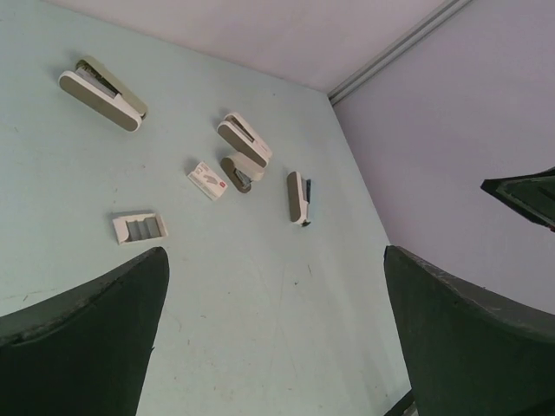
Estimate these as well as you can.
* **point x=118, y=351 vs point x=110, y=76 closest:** point x=118, y=351
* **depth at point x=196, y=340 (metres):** 0.448
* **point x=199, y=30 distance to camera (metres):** 0.639
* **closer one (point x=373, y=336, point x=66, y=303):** point x=66, y=303
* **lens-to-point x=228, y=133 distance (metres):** 0.621
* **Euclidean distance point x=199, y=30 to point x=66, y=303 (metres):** 0.646
